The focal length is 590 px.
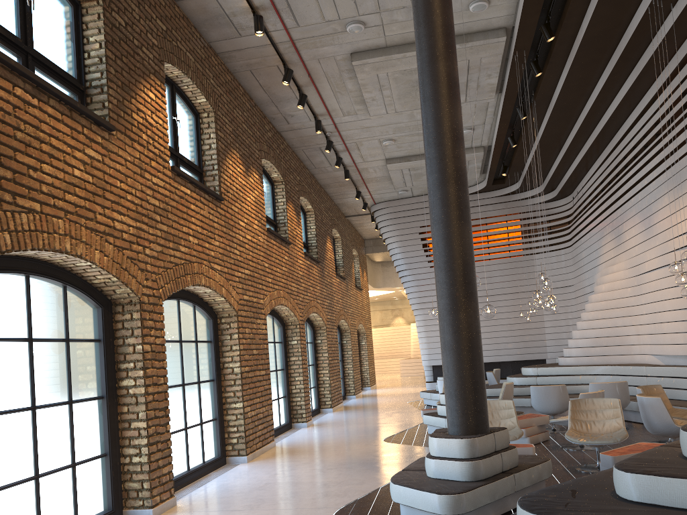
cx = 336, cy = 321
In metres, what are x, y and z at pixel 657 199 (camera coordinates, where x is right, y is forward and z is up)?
(5.18, 9.56, 1.97)

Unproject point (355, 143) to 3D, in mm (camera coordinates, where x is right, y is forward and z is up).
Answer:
(416, 13208, 3968)

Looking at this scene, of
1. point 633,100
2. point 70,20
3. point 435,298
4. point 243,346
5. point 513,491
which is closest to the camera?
point 513,491

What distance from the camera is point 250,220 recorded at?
9.85 meters

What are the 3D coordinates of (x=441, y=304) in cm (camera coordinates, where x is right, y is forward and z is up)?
(96, 540, 16)

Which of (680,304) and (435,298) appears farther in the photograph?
(435,298)

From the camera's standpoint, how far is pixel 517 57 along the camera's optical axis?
9.10 meters

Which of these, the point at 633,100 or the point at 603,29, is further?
the point at 633,100

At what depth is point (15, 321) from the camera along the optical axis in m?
4.79

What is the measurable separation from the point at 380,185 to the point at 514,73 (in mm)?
7064

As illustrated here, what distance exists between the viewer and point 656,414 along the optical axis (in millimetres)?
6752

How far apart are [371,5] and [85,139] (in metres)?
4.60

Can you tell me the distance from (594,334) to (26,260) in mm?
10416

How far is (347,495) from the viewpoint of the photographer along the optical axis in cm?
631

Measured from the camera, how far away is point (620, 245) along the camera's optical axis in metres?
11.7

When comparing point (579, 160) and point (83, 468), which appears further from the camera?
point (579, 160)

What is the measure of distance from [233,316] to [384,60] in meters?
4.62

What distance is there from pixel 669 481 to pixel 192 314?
6.33 meters

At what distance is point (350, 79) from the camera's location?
10.1 m

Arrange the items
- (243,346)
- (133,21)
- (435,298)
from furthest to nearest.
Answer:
(435,298)
(243,346)
(133,21)

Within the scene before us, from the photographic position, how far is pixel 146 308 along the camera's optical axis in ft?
20.2

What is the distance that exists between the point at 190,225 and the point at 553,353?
12451mm

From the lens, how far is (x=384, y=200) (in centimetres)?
1848
